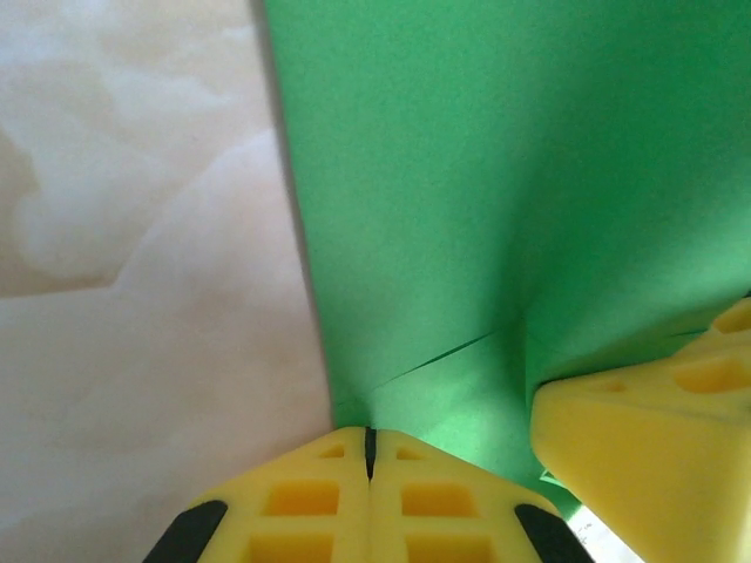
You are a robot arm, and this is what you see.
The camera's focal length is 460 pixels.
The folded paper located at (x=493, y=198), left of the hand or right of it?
Right.
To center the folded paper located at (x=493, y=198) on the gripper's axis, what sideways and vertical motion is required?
2.3 cm right; 4.8 cm up.
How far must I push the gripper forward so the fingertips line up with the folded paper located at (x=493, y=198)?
1.7 cm.
